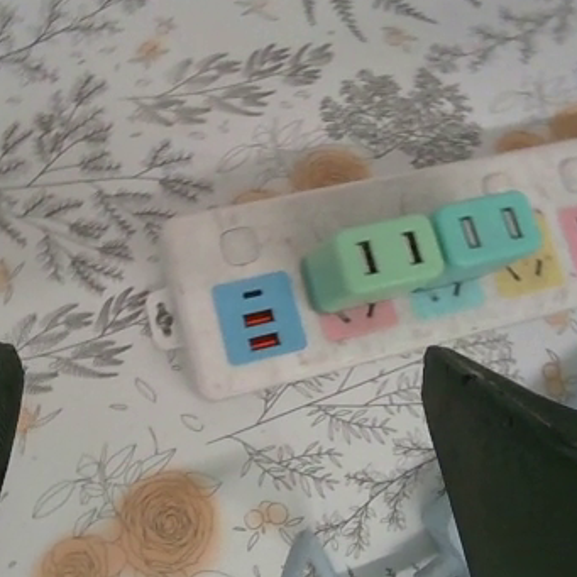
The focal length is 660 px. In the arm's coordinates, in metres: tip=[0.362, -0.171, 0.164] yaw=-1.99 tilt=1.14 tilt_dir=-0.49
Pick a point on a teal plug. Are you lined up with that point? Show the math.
Teal plug: at (376, 263)
Spot straight below the gripper: (169, 403)
Gap right in the image ≈ 0.068 m
Gap up in the image ≈ 0.046 m
Image right, in the arm's axes = (cos(yaw), sin(yaw)) = (cos(-1.99), sin(-1.99)) = (-0.407, -0.913)
Image up, in the arm's axes = (-sin(yaw), cos(yaw)) = (0.913, -0.407)
Move = gap right × image right + gap up × image up = 0.068 × (-0.407, -0.913) + 0.046 × (0.913, -0.407) = (0.014, -0.081) m
Goal = tip + move = (0.362, -0.171) + (0.014, -0.081) = (0.376, -0.252) m
Distance to move = √(0.014² + (-0.081)²) = 0.082 m
Lined up (within 0.02 m)? 0.082 ≥ 0.02, so no
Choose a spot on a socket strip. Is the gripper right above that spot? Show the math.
Socket strip: at (241, 242)
Spot straight below the gripper: (169, 403)
Gap right in the image ≈ 0.027 m
Gap up in the image ≈ 0.066 m
Image right, in the arm's axes = (cos(yaw), sin(yaw)) = (cos(-1.99), sin(-1.99)) = (-0.407, -0.913)
Image up, in the arm's axes = (-sin(yaw), cos(yaw)) = (0.913, -0.407)
Move = gap right × image right + gap up × image up = 0.027 × (-0.407, -0.913) + 0.066 × (0.913, -0.407) = (0.049, -0.052) m
Goal = tip + move = (0.362, -0.171) + (0.049, -0.052) = (0.411, -0.223) m
Distance to move = √(0.049² + (-0.052)²) = 0.071 m
Lined up (within 0.02 m)? 0.071 ≥ 0.02, so no
